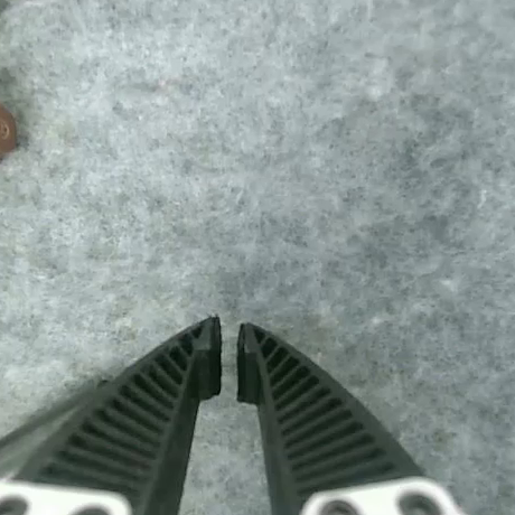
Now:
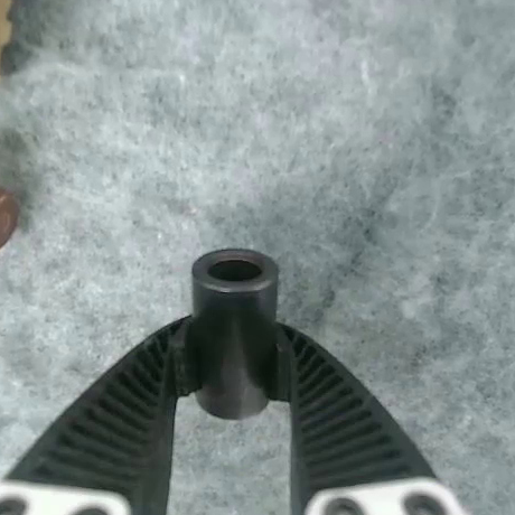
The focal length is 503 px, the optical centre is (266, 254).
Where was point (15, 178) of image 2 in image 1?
[10, 106]
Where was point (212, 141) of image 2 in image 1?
[164, 26]
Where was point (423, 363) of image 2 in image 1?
[418, 157]
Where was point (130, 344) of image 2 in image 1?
[137, 220]
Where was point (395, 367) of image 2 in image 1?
[392, 170]
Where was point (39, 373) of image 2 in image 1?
[62, 269]
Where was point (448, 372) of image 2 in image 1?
[445, 159]
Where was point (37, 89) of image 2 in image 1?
[15, 32]
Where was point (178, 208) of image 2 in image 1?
[150, 89]
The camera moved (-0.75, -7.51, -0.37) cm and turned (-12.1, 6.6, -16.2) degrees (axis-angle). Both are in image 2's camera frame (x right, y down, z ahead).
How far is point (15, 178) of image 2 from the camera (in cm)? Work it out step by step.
Same point in image 1: (10, 106)
Lens distortion: small
With the camera's turn undone = (10, 106) rotated by (12.1, -6.6, 16.2) degrees = (-23, -124)
Disparity in y = -124 − 178 = -302 px
Pixels from centre = -124 − 254 = -378 px
Depth = (focal length × move down − pixels from centre × move ahead) ÷ disparity = (503 × (-7.51) − (-378) × (-0.37)) ÷ (-302) = (-3777.53 − 139.86) ÷ (-302) = -3917.39 ÷ (-302) = 13.0 cm
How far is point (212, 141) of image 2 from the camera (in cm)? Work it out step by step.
Same point in image 1: (164, 26)
Lens distortion: small
With the camera's turn undone = (164, 26) rotated by (12.1, -6.6, 16.2) degrees = (180, -158)
Disparity in y = -158 − 141 = -299 px
Pixels from centre = -158 − 254 = -412 px
Depth = (focal length × move down − pixels from centre × move ahead) ÷ disparity = (503 × (-7.51) − (-412) × (-0.37)) ÷ (-299) = (-3777.53 − 152.44) ÷ (-299) = -3929.97 ÷ (-299) = 13.1 cm
